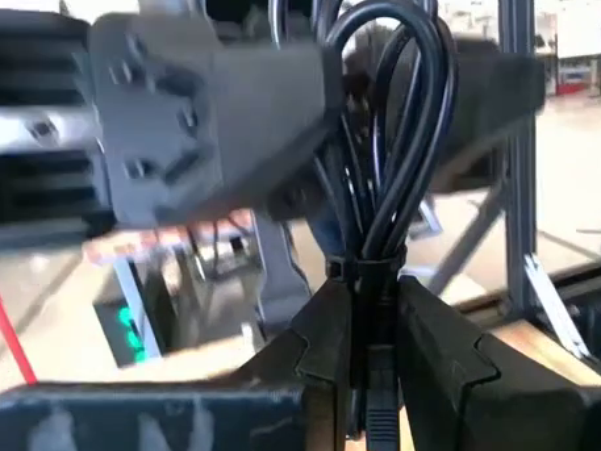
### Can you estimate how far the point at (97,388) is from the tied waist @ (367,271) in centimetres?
6

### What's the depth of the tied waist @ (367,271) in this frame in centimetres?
9

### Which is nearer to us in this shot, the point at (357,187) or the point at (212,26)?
point at (357,187)

